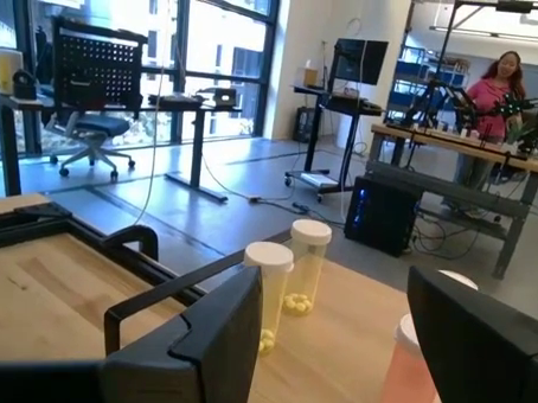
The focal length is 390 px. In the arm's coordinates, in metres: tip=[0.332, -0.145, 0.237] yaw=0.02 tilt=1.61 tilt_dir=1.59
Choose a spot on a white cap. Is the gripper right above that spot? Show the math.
White cap: pixel (312, 231)
Where the gripper would land: below the picture
Offset right in the picture ≈ 0.000 m
Offset up in the picture ≈ 0.137 m
Picture right, in the arm's axes = (cos(yaw), sin(yaw)) = (cos(0.02), sin(0.02)) = (1.000, 0.020)
Picture up, in the arm's axes = (-sin(yaw), cos(yaw)) = (-0.020, 1.000)
Move = offset right × picture right + offset up × picture up = 0.000 × (1.000, 0.020) + 0.137 × (-0.020, 1.000) = (-0.003, 0.137) m
New position = tip + move = (0.332, -0.145) + (-0.003, 0.137) = (0.329, -0.008) m
Distance to move = √((-0.003)² + 0.137²) = 0.137 m
Lined up (within 0.02 m)? 0.137 ≥ 0.02, so no
